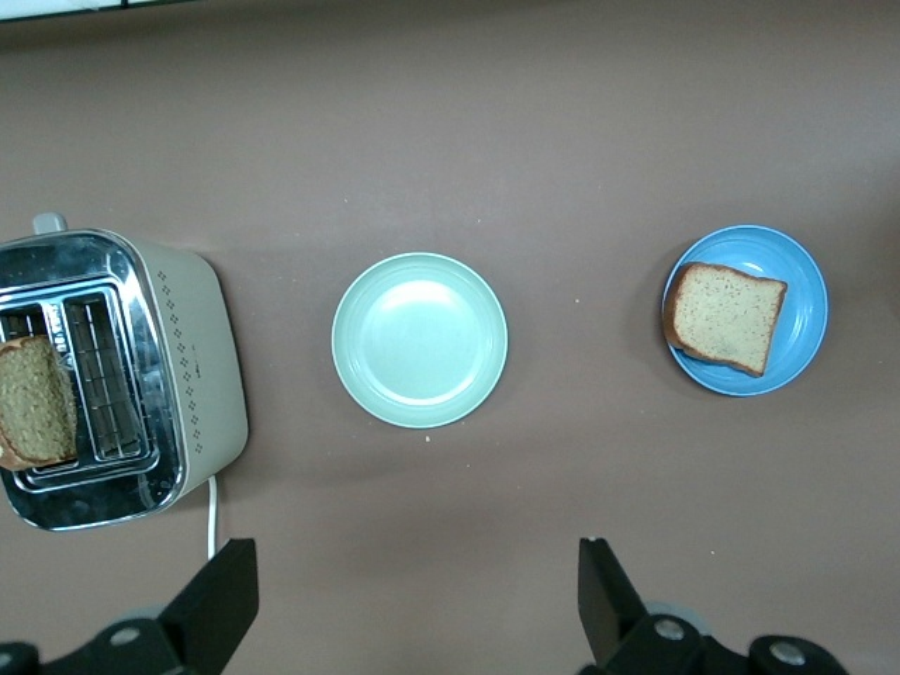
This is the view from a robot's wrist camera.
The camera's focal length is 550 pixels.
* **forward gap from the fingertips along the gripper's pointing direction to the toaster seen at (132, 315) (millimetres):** 288
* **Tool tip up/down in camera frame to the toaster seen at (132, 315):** up
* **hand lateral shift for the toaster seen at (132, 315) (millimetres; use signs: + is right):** -256
